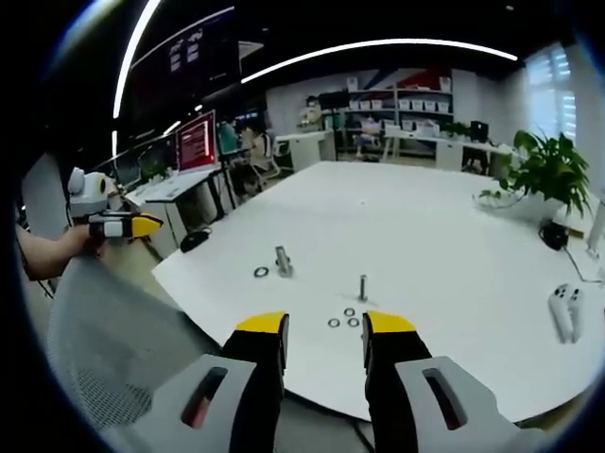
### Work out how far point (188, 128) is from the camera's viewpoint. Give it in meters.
About 0.71 metres.

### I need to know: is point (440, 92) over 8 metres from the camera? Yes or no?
No

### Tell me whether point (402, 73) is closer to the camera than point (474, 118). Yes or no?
No

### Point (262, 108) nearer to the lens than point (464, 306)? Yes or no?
No

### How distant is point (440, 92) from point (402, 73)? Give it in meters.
The distance is about 1.14 metres.

